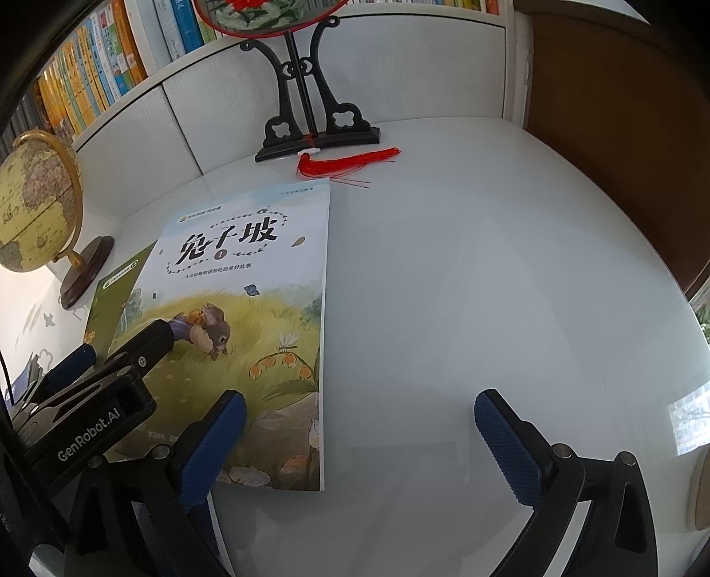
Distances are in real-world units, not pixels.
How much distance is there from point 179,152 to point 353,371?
0.394m

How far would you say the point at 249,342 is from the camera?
0.129m

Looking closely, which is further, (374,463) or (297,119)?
(297,119)

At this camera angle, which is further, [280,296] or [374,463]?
[280,296]

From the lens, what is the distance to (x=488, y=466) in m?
0.096

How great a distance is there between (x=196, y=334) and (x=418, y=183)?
0.201 meters

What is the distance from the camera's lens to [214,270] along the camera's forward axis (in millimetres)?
161

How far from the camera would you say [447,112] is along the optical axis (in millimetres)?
305

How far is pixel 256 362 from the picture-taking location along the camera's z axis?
0.123 metres

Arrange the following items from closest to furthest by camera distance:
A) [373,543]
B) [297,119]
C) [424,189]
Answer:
[373,543]
[424,189]
[297,119]

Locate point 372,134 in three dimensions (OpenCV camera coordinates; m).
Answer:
(0.015, -0.203, 0.262)

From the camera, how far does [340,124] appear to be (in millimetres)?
266

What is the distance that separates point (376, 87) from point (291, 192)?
0.222m

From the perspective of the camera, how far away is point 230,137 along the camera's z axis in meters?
0.289

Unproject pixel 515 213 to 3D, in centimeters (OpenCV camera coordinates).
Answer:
(12.2, -7.8, 17.8)

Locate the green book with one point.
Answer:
[116,293]

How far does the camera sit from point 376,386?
0.124 m

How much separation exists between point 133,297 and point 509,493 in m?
0.270

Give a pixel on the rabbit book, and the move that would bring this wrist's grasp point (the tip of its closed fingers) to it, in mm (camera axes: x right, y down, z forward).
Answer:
[249, 320], offset (-59, -33, 7)
